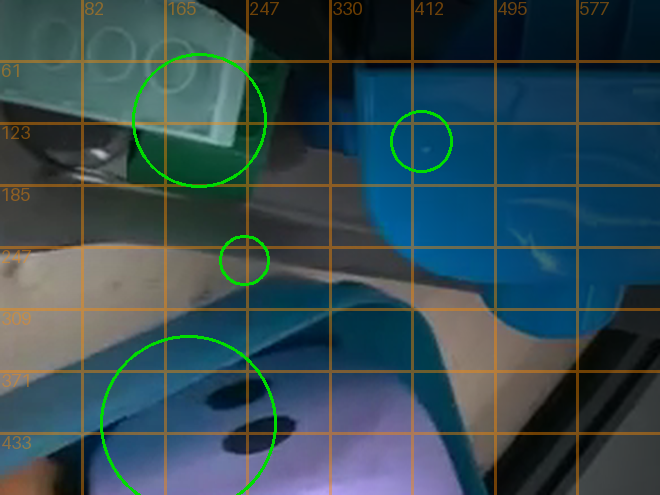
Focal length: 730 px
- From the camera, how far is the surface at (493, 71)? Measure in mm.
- 88 mm
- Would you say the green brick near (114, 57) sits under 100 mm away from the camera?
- no
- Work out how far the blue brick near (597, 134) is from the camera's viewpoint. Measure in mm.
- 90 mm
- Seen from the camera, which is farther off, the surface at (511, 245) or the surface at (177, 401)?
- the surface at (177, 401)
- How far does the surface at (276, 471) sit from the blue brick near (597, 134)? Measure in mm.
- 109 mm
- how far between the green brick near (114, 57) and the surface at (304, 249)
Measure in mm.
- 75 mm
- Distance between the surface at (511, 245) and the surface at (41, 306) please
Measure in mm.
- 152 mm
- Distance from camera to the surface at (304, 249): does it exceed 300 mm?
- no
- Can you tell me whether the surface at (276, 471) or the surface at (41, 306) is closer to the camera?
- the surface at (276, 471)
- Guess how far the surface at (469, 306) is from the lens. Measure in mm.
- 255 mm
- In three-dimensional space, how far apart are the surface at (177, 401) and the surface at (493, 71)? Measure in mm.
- 147 mm
